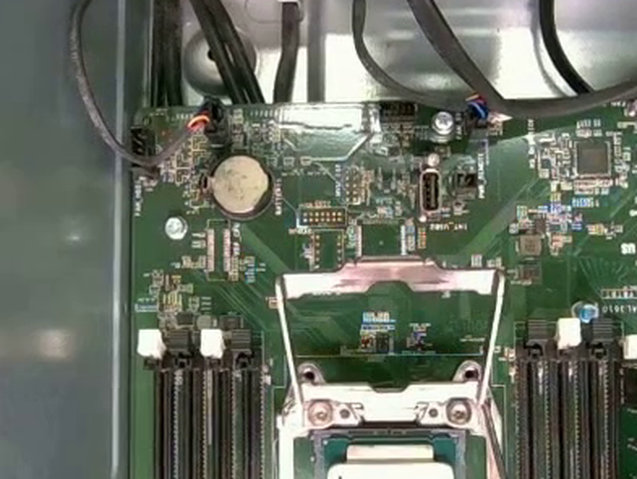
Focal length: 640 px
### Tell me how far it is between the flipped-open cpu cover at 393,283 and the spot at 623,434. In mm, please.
roughly 90 mm

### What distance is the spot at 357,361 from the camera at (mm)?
roughly 219 mm

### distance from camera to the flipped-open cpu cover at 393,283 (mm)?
roughly 218 mm

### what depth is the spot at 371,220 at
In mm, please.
roughly 225 mm

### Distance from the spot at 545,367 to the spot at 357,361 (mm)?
roughly 64 mm

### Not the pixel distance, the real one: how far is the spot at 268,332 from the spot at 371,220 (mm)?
roughly 53 mm

